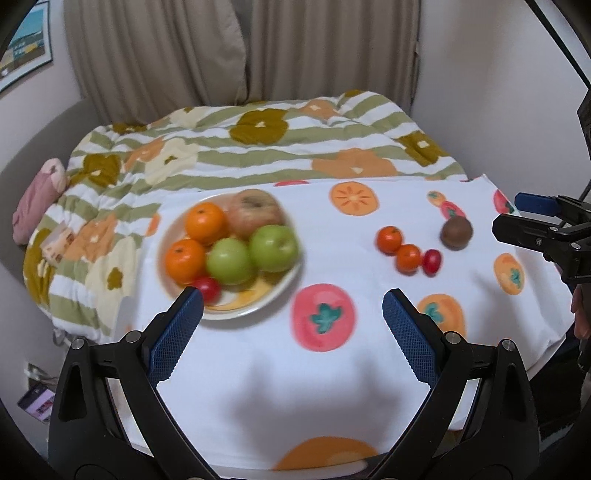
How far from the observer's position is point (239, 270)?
241 millimetres

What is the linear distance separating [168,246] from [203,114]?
99.5 cm

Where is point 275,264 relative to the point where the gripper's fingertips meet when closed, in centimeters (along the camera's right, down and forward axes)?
(-1.9, 0.5, 10.1)

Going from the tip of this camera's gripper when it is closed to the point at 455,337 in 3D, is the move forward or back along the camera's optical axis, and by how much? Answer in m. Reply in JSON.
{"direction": "back", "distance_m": 0.066}

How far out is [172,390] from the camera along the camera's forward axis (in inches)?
7.05

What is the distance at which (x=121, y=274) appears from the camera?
1.624 feet

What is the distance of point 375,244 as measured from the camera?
0.309 metres

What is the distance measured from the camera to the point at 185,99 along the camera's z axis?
1059 mm

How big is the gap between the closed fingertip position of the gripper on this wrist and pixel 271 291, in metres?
0.123

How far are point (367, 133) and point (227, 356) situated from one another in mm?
858

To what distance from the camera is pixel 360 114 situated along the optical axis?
3.259 ft

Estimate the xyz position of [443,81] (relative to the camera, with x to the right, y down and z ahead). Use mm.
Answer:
(800, -778, 843)

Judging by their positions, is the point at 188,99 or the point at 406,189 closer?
the point at 406,189

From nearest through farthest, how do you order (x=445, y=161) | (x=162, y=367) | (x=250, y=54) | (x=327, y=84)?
(x=162, y=367) < (x=445, y=161) < (x=250, y=54) < (x=327, y=84)

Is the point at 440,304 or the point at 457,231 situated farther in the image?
the point at 457,231

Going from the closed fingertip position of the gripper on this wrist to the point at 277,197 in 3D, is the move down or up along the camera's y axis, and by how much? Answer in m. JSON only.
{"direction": "up", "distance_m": 0.083}

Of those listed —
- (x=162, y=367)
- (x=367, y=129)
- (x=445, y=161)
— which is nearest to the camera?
(x=162, y=367)

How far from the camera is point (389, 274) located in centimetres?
27.7

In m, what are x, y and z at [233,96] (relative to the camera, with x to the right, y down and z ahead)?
(-0.325, -0.689, 1.048)

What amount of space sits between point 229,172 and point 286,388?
2.277 ft

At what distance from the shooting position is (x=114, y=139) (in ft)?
2.918

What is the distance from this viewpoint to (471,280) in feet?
0.842

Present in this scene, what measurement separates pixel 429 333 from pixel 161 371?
0.343ft

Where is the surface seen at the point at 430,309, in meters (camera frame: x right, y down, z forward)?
(0.174, 0.107, 0.238)

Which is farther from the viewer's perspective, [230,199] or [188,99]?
[188,99]

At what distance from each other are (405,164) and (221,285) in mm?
726

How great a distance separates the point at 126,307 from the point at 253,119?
0.908 meters
